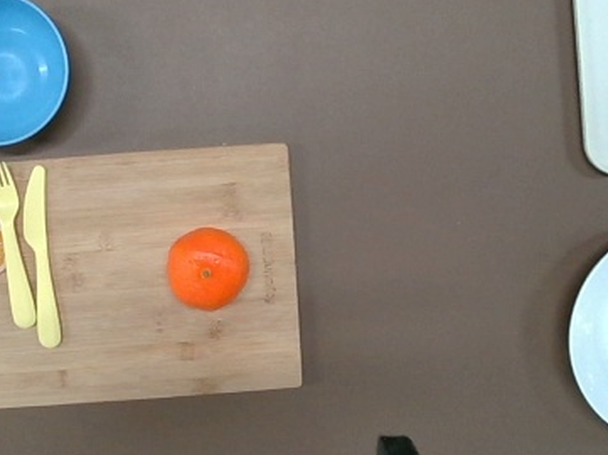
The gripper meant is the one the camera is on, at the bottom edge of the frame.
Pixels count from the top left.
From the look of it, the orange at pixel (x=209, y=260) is 22.4in from the camera.
